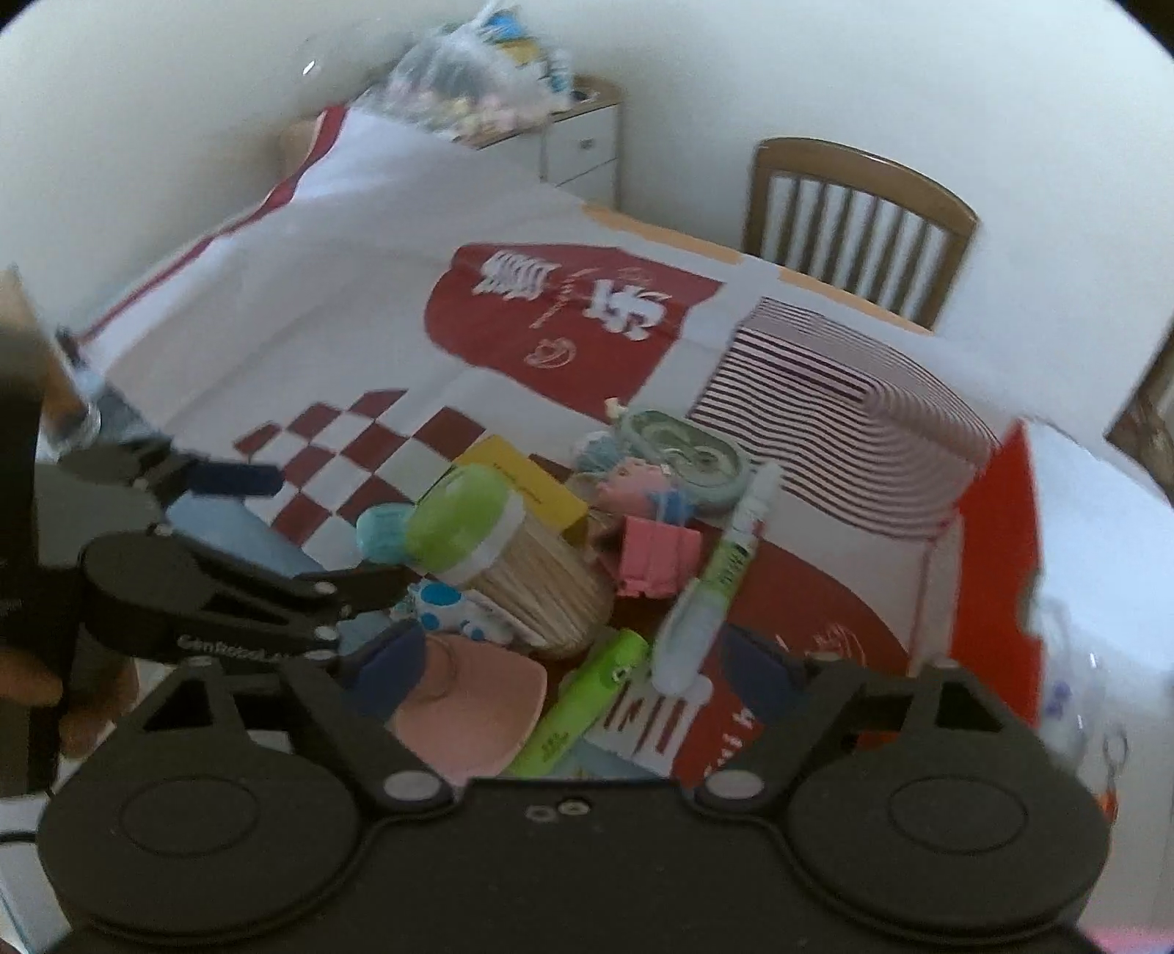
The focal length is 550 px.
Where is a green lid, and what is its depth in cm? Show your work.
Location: (454, 518)
Endpoints: (414, 562), (496, 473)
Size in pixels = √((496 - 414)² + (562 - 473)²) = 121 px
Actual size ≈ 4.5 cm
Distance = focal length × actual size / size in pixels = 550 × 4.5 / 121 = 20.5 cm
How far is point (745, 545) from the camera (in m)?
0.25
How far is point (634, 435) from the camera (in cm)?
30.0
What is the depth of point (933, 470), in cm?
30.1
